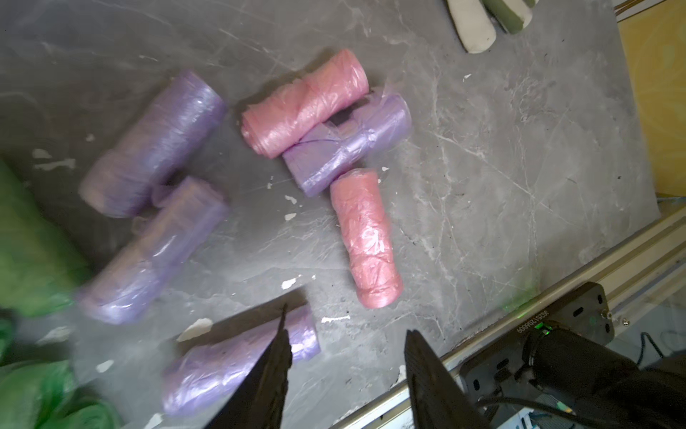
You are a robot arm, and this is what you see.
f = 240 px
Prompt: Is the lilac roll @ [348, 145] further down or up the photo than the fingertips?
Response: up

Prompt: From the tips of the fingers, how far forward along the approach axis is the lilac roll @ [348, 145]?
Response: 12.2 cm

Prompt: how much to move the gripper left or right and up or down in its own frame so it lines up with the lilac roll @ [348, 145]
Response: 0.3 cm right; 4.5 cm up

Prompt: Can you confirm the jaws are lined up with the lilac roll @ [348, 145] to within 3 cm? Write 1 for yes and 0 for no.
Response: 0

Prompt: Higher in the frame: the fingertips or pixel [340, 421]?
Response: the fingertips

